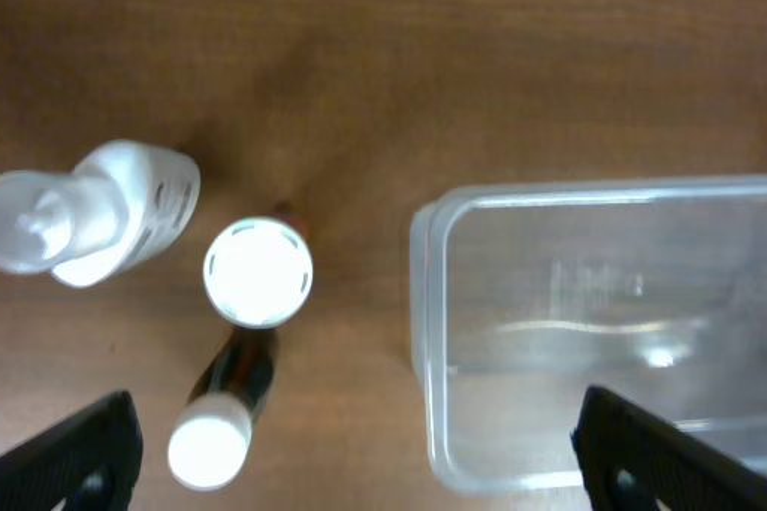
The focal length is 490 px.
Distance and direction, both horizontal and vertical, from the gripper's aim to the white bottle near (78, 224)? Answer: 3.5 in left and 0.4 in up.
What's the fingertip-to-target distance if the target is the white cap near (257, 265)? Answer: Distance is 2.9 in.
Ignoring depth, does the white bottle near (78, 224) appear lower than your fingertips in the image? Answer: No.
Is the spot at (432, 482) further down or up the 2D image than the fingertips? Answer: The spot at (432, 482) is further down in the 2D image.
